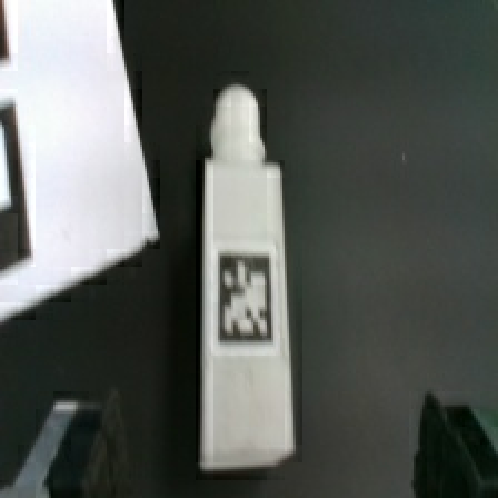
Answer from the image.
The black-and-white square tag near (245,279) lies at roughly 13 cm from the camera.
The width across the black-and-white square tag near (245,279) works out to 2 cm.
